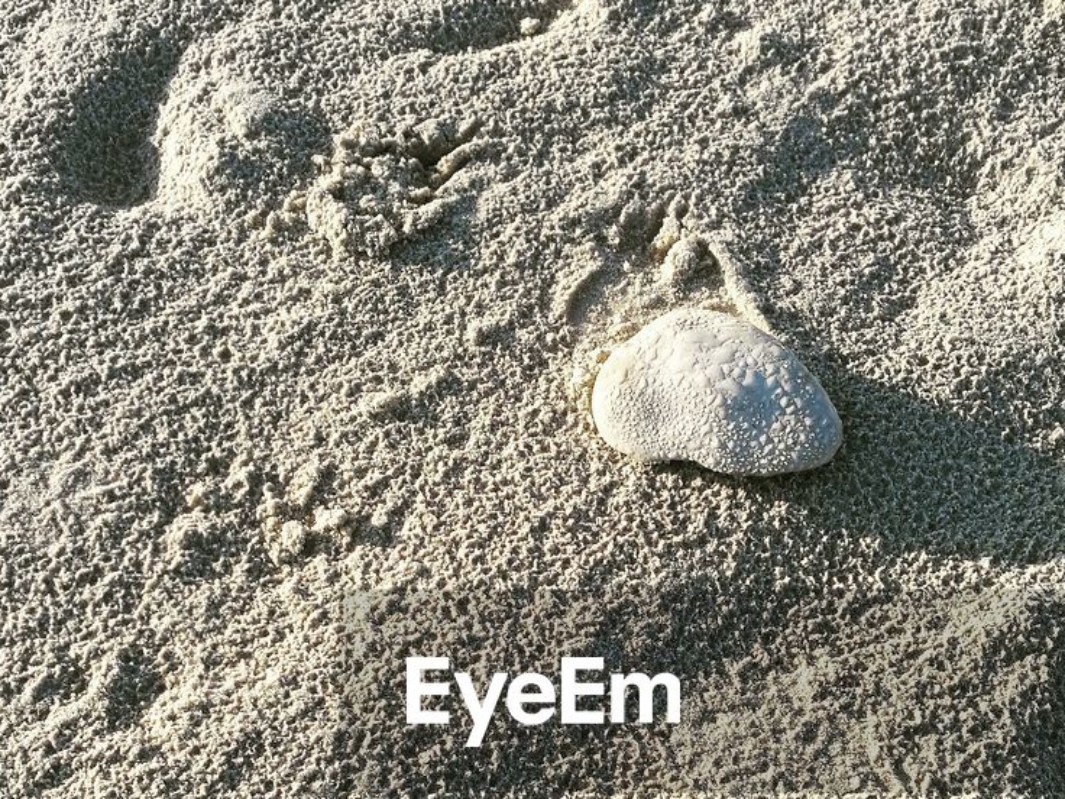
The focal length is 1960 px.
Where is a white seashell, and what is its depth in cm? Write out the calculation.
Location: (714, 398)
Endpoints: (599, 374), (842, 426)
Apparent span = sqrt((842 - 599)^2 + (426 - 374)^2) = 249 px
Actual span ≈ 6.2 cm
Depth = focal length * actual span / apparent span = 1960 * 6.2 / 249 = 48.8 cm
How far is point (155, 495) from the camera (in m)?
0.496
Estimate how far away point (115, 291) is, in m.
0.524
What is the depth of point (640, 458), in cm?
49.1
